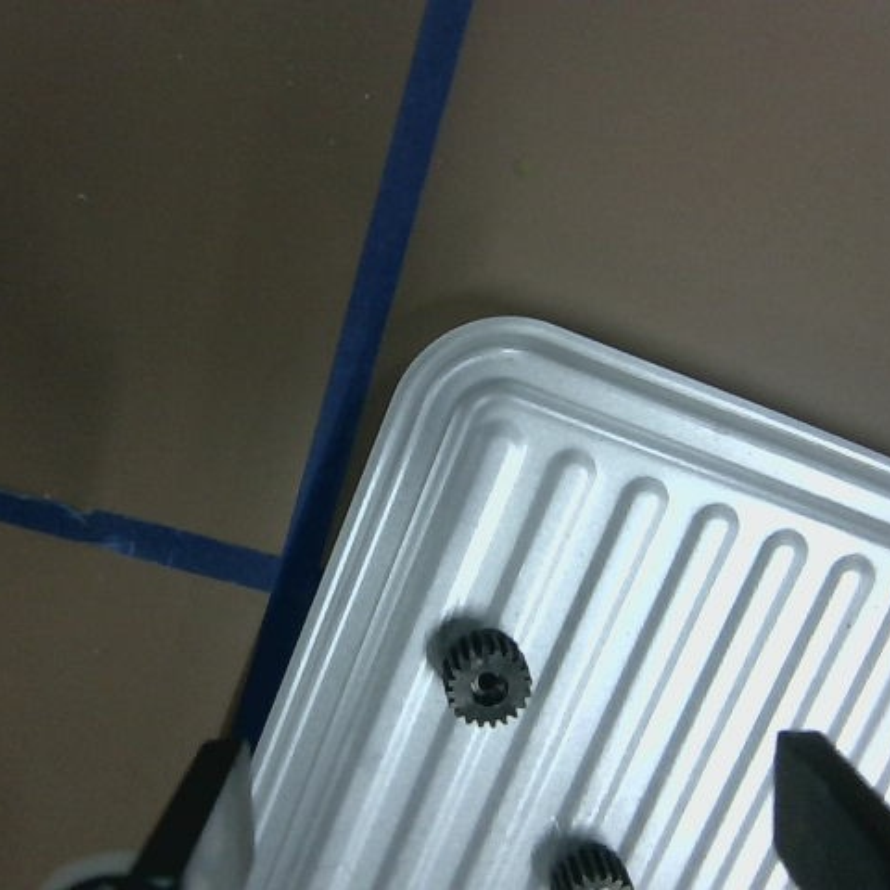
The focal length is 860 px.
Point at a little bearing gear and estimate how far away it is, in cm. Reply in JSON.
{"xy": [486, 675], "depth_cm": 21.5}
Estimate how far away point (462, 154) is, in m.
0.200
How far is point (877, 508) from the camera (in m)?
0.220
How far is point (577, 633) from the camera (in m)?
0.222
